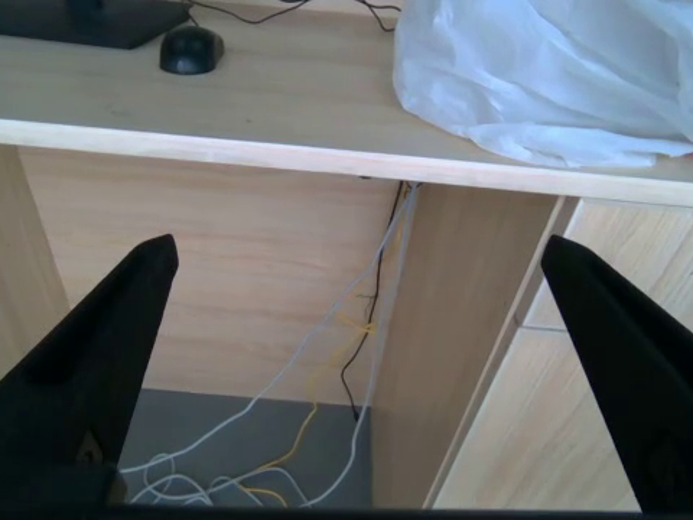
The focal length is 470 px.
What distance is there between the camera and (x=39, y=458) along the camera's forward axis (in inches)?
2.53

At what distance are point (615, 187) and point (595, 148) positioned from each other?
33 mm

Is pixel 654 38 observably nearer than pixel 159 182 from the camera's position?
Yes

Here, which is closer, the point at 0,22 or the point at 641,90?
the point at 641,90

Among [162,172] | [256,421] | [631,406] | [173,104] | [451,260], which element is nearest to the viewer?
[631,406]

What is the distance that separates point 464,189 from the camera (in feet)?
1.92

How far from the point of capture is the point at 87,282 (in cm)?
98.0

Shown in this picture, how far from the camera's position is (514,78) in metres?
0.32

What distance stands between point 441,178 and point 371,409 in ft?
2.96

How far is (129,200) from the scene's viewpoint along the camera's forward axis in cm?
85.7

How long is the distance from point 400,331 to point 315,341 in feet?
0.86

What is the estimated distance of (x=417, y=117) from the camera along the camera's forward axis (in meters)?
0.38

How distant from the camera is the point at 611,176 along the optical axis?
1.087ft

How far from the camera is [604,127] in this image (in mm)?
327

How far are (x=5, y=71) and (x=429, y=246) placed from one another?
0.55 meters

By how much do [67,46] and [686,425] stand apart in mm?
565

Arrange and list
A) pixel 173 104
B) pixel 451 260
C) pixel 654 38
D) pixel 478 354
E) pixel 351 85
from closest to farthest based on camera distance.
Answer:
pixel 654 38 → pixel 173 104 → pixel 351 85 → pixel 478 354 → pixel 451 260

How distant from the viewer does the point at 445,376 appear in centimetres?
59.2

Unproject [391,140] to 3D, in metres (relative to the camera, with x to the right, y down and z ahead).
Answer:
(0.032, -0.086, 0.340)

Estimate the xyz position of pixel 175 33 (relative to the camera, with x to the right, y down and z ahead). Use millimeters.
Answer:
(-160, -211, 430)

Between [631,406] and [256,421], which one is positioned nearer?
[631,406]

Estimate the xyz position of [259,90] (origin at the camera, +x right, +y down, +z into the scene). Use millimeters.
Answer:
(-77, -147, 404)

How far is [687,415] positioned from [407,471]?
73.0cm
